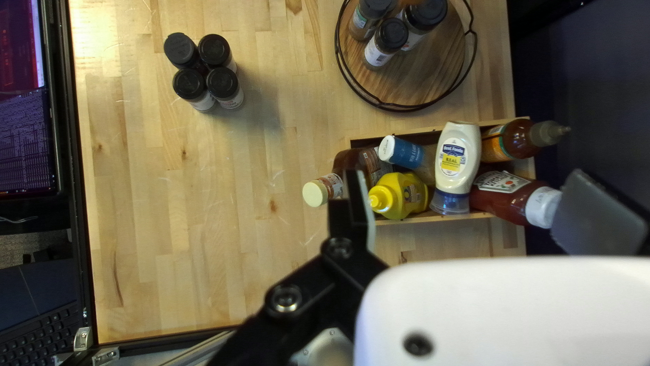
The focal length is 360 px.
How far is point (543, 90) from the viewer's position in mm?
802

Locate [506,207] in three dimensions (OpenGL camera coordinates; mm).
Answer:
(255, -41, -480)

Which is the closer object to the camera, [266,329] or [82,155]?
[266,329]

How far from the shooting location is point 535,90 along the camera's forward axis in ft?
2.715

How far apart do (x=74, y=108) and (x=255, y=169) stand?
30.9 centimetres

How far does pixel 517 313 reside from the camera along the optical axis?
0.074m

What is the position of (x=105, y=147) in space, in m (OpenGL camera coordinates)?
(-0.353, 0.049, -0.590)

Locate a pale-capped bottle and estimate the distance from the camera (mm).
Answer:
(314,192), 462 mm

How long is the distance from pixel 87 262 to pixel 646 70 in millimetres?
986

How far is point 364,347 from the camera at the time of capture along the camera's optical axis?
0.076 meters

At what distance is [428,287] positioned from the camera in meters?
0.085

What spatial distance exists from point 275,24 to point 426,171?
0.360 meters

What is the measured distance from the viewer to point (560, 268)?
8.8cm

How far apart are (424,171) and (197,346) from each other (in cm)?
45.3

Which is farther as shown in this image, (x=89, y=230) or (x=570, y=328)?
(x=89, y=230)

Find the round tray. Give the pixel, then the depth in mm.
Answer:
(437, 78), 622 mm

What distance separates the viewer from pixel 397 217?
53.8 cm

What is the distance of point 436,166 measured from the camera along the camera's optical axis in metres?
0.538

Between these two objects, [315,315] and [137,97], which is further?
[137,97]
